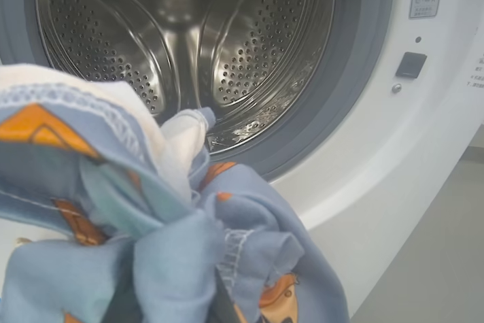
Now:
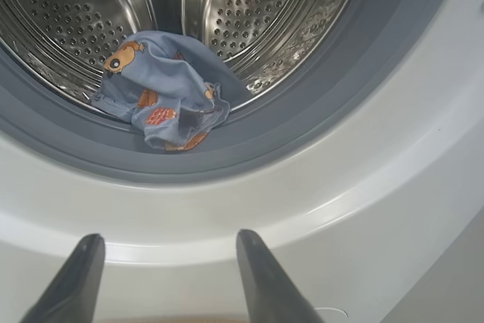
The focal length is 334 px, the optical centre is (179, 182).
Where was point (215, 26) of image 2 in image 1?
[222, 76]
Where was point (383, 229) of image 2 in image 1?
[339, 239]
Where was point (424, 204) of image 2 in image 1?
[368, 221]
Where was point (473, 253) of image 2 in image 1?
[442, 275]
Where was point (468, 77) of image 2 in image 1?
[389, 133]
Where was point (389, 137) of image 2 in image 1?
[338, 171]
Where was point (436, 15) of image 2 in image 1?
[362, 94]
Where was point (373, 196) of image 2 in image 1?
[329, 213]
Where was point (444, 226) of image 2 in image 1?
[387, 240]
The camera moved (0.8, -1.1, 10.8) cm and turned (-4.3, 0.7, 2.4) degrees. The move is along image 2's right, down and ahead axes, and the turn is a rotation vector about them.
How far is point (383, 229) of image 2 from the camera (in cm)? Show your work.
Same point in image 1: (339, 239)
Lens distortion: small
Corrected for the turn = (339, 239) rotated by (4.3, -0.7, -2.4) degrees = (334, 207)
Disparity in x = 334 - 383 = -49 px
Pixels from centre = 334 - 179 = 155 px
Depth = (focal length * move right - pixels from centre * move ahead) / disparity = (334 * 0.8 - 155 * 10.8) / (-49) = (267.2 - 1674) / (-49) = -1406.8 / (-49) = 28.7 cm
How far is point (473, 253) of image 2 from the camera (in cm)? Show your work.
Same point in image 1: (442, 275)
Lens distortion: too large to triangulate
Depth: about 60.9 cm
